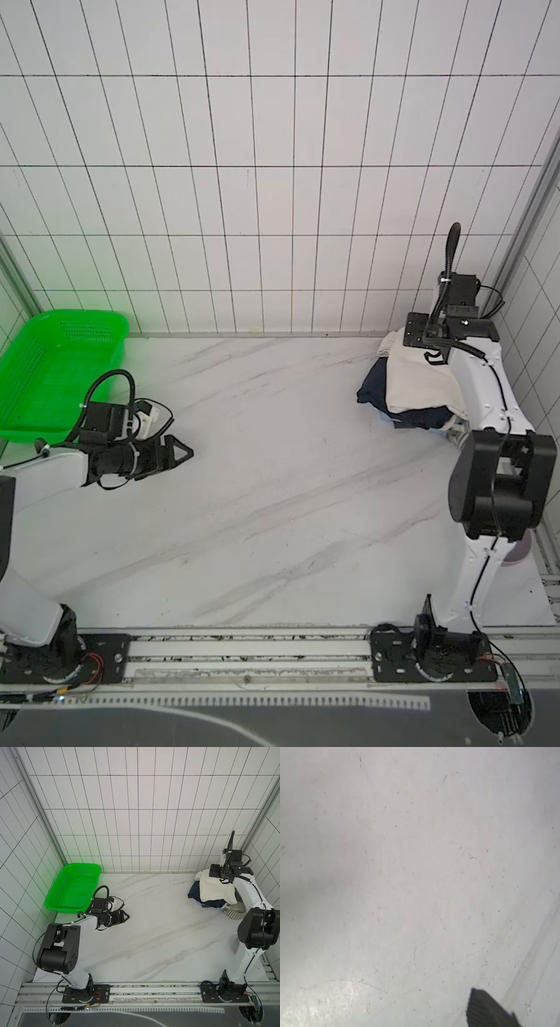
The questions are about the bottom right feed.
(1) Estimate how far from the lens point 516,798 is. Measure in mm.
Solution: About 287 mm.
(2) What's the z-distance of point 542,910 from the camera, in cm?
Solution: 34.7 cm, roughly.
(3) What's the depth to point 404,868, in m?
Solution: Estimated at 0.171 m.
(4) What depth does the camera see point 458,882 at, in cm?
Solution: About 21.7 cm.
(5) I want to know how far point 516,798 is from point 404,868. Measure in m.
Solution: That's roughly 0.170 m.
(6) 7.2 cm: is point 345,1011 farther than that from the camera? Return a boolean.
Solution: true
